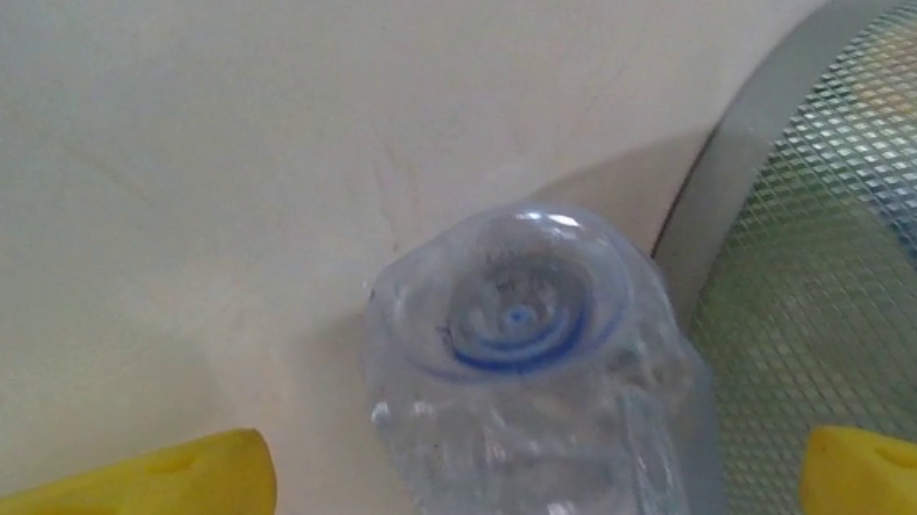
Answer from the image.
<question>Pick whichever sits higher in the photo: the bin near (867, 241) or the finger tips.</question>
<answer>the bin near (867, 241)</answer>
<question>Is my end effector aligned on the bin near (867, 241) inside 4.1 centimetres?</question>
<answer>no</answer>
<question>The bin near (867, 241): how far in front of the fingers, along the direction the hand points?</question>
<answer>approximately 5.0 centimetres</answer>
